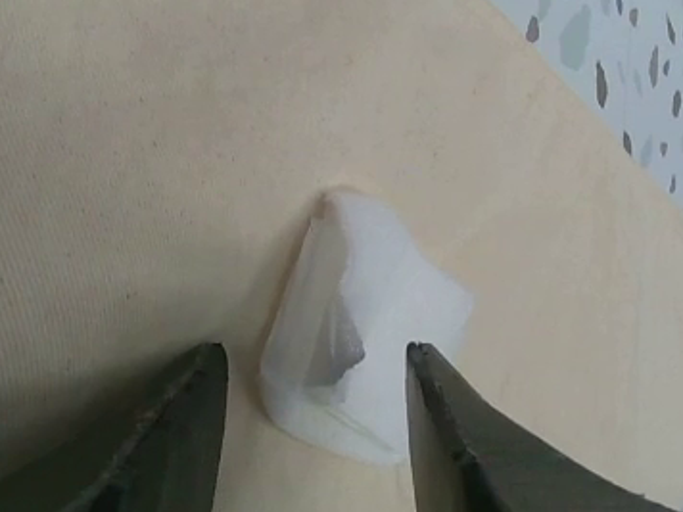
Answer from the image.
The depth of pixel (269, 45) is fifteen centimetres.
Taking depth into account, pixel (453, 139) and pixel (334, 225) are five centimetres apart.
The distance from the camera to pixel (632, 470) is thirty-four centimetres.
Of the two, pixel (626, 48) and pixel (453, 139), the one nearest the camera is pixel (453, 139).
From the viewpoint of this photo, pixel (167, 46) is thirteen centimetres away.
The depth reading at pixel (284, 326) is sixteen centimetres.
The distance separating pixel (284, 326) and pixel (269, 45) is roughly six centimetres.
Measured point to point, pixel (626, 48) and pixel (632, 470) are nineteen centimetres apart.
